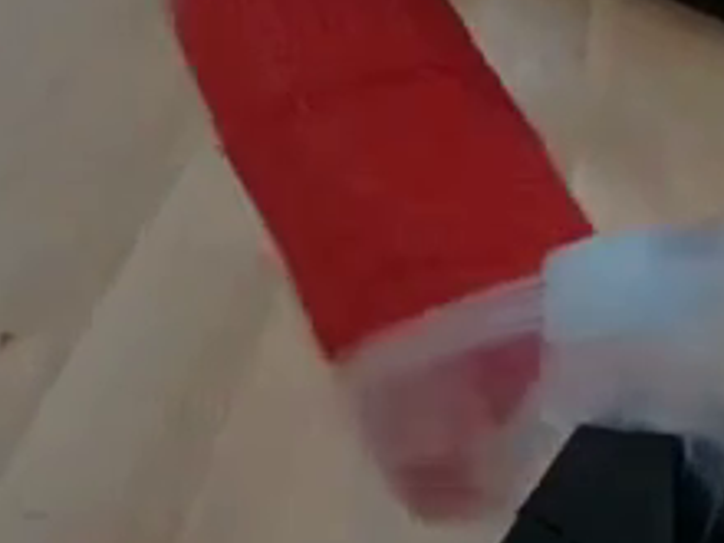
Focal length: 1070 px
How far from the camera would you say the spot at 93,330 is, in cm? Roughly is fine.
30 centimetres

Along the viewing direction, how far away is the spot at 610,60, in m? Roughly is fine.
0.49 metres

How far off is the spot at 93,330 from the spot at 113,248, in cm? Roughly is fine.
3 centimetres

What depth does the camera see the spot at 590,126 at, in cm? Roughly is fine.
45 centimetres

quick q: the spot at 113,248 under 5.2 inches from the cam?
no

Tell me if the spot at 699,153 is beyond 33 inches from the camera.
no

